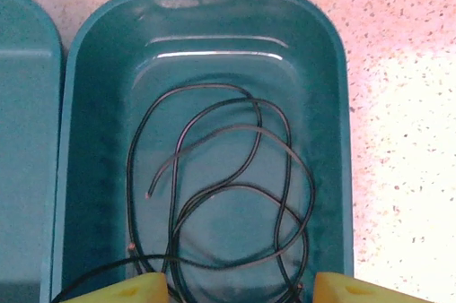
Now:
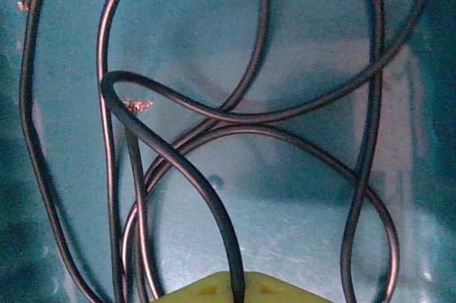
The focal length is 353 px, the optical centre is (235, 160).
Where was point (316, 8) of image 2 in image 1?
[265, 124]
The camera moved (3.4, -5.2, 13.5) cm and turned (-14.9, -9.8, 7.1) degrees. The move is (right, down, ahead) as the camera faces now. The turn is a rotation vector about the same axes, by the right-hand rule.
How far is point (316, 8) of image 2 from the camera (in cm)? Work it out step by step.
In image 1: (265, 124)
Lens distortion: small
Corrected for the turn = (265, 124) rotated by (14.9, 9.8, -7.1) degrees = (320, 16)
Shift in y = 16 - 8 = 8 px, too small to triangulate
Estimated depth ≈ 10.4 cm
